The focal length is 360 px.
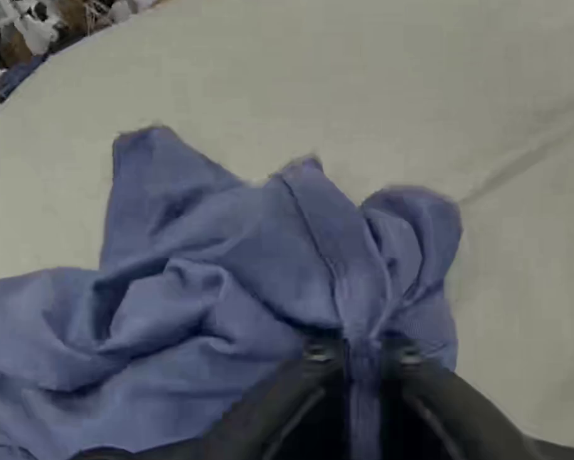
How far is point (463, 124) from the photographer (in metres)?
0.19

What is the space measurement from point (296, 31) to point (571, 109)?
0.28m

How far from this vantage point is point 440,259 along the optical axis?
0.17m

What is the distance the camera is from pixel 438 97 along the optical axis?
209 millimetres

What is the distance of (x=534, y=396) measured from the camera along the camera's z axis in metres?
0.11

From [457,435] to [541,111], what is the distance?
0.19 m

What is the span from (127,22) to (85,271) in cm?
80.8

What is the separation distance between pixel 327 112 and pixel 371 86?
0.04 m

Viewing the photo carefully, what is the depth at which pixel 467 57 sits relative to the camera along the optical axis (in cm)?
22.3

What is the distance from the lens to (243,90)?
0.30 metres

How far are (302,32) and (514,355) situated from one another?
347mm

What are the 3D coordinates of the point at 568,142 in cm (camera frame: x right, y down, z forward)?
(15.8, -4.6, 15.4)

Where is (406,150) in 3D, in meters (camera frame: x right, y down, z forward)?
(0.069, -0.046, 0.195)

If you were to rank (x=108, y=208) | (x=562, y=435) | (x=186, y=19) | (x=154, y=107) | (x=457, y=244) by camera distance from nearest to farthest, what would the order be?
(x=562, y=435), (x=457, y=244), (x=108, y=208), (x=154, y=107), (x=186, y=19)

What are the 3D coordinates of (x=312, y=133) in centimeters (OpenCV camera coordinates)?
(1.6, -6.4, 23.2)

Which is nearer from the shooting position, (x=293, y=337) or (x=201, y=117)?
(x=293, y=337)

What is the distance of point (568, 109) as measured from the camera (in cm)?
16.4

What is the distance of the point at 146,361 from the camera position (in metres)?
0.20

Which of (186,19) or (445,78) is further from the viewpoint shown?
(186,19)

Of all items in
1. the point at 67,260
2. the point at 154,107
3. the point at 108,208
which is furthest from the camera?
the point at 154,107

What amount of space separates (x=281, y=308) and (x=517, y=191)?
13.5 centimetres

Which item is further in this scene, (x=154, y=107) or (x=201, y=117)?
(x=154, y=107)

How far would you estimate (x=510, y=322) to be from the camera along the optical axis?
0.12 meters
